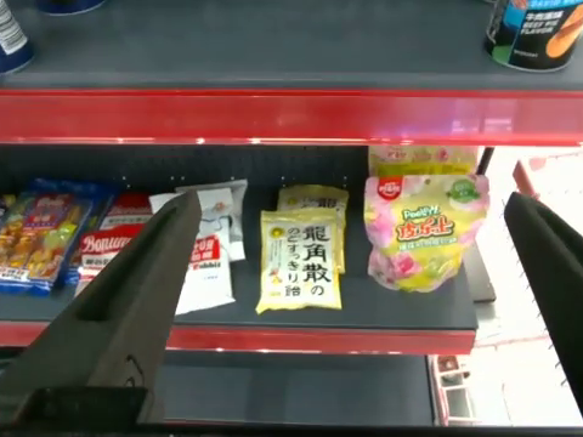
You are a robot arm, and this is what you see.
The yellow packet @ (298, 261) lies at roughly 25.7 in from the camera.
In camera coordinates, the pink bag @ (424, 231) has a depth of 21.5 in.
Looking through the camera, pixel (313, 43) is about 12.6 in away.
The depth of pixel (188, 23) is 14.1 in.
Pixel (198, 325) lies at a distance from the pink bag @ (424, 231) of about 14.5 in.
